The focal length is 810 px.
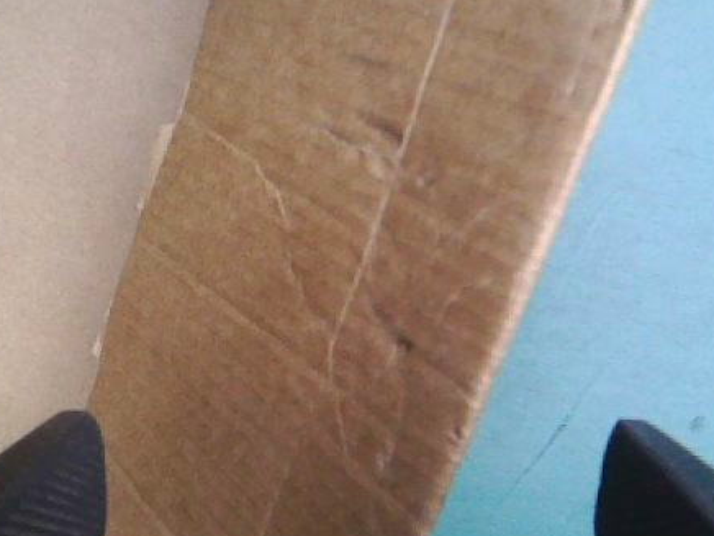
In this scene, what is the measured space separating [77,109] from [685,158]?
163 millimetres

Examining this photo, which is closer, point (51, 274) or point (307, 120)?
point (307, 120)

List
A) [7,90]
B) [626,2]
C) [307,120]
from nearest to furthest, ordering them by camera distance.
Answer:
[626,2] < [307,120] < [7,90]

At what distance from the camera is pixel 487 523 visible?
0.239 meters

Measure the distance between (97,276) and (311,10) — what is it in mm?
104

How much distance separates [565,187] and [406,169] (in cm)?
2.9

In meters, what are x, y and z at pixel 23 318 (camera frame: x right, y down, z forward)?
(-0.092, 0.014, 0.222)

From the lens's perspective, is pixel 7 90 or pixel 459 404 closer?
pixel 459 404

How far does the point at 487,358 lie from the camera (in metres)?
0.119

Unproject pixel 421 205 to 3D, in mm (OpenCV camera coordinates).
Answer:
(10, -10, 131)

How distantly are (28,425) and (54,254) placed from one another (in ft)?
0.163

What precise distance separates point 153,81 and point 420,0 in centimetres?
10.0

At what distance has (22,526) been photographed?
9.4 centimetres

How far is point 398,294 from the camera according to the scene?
13.2 centimetres

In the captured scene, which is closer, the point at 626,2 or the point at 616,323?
the point at 626,2

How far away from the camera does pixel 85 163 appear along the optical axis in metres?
0.216

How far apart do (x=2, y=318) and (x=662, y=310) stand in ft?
0.599

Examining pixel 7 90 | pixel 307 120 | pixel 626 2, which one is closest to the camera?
pixel 626 2

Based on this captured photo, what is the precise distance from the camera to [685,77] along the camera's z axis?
0.218 meters

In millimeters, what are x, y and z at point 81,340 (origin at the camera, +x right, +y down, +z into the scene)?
(-77, 20, 224)

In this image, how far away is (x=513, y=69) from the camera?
0.121 meters

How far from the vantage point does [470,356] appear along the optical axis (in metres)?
0.121

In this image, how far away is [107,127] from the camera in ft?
0.703
